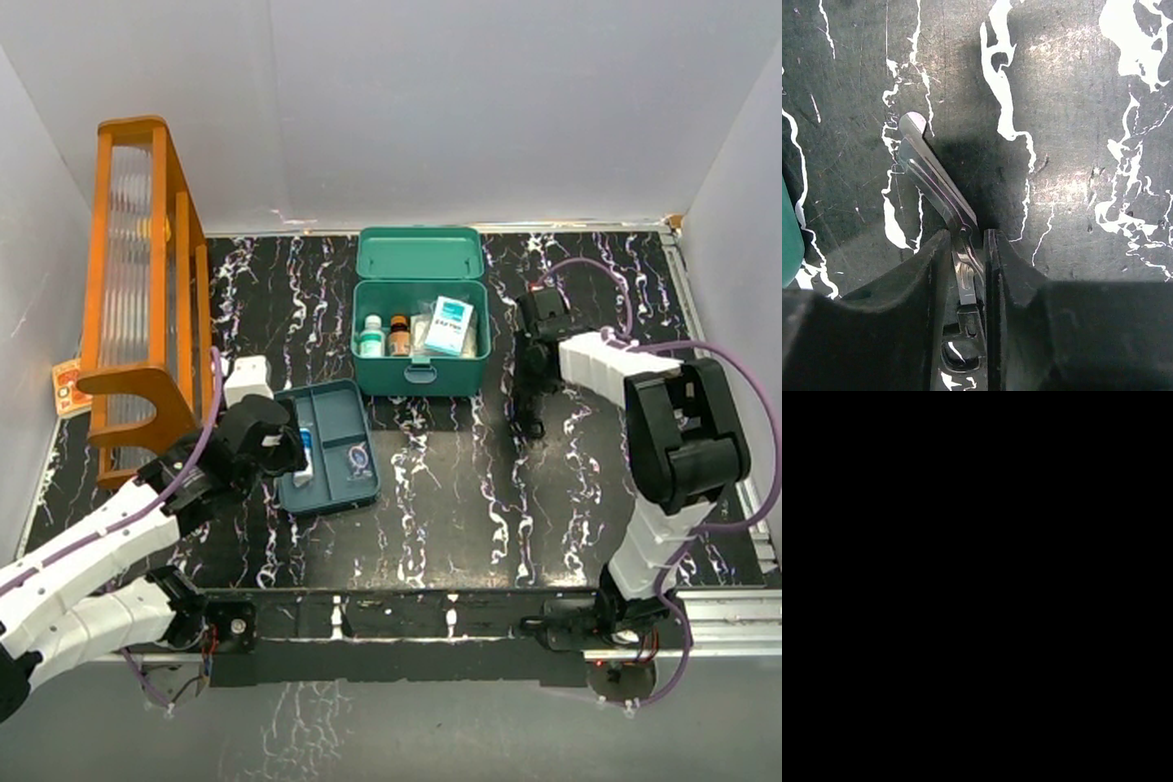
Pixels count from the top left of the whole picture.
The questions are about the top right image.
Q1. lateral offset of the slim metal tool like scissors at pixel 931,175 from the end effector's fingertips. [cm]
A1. Left: 1.5 cm

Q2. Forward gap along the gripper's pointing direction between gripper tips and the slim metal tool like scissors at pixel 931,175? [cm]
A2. 1.5 cm

